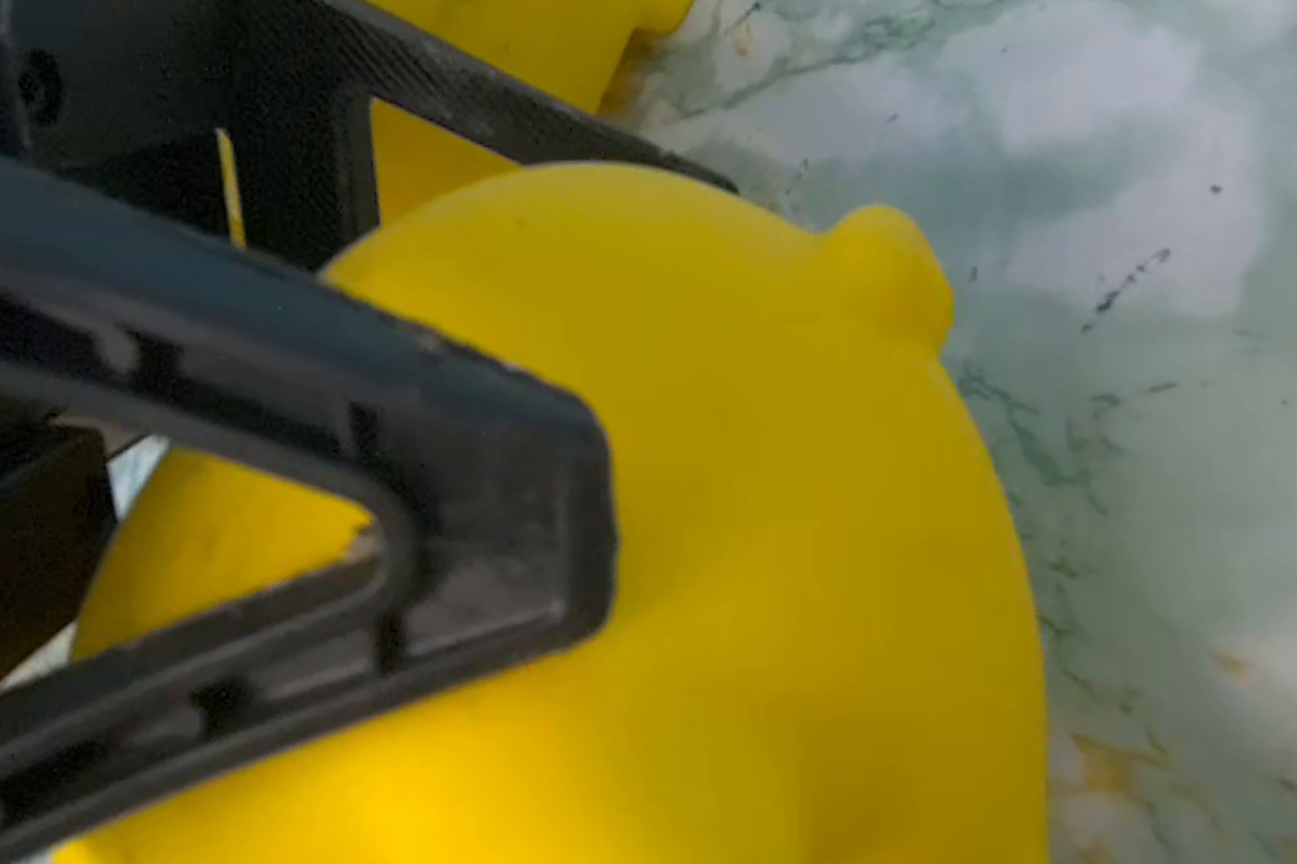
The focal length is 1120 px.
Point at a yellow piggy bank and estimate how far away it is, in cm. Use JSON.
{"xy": [714, 813], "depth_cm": 8.2}
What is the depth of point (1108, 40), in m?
0.175
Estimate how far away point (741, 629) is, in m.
0.088
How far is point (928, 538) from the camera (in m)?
0.097
